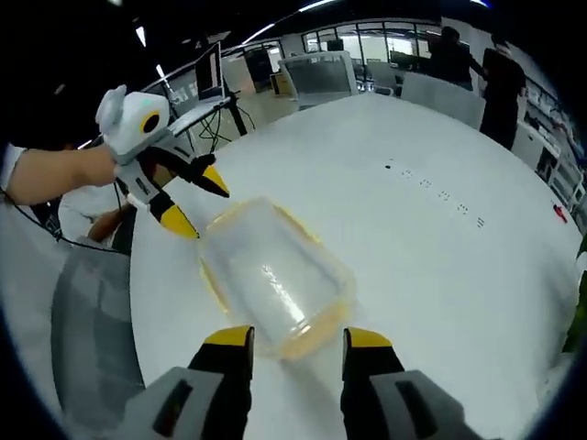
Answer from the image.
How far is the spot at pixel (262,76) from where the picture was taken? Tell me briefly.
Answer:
In this image, the depth of the spot at pixel (262,76) is roughly 368.0 centimetres.
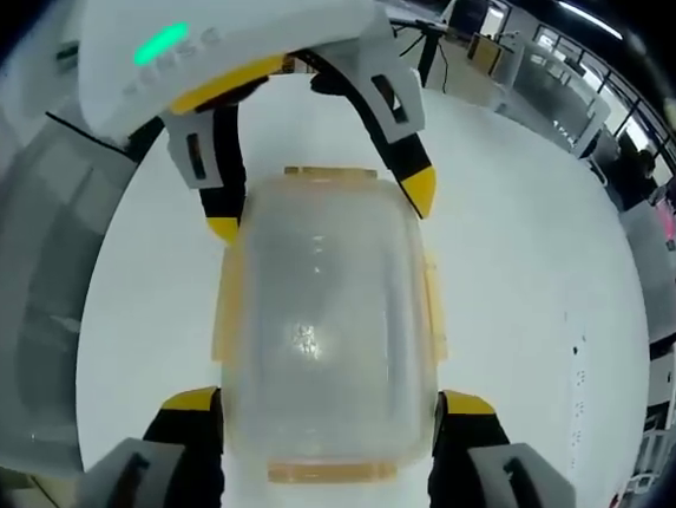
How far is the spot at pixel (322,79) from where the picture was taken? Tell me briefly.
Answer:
In this image, the depth of the spot at pixel (322,79) is roughly 33.1 centimetres.
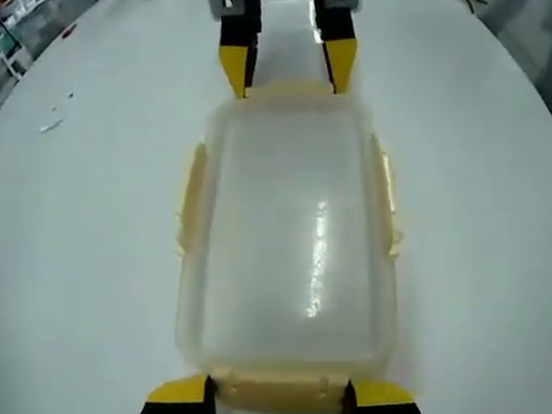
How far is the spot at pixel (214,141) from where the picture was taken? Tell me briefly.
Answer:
In this image, the depth of the spot at pixel (214,141) is roughly 18.7 centimetres.
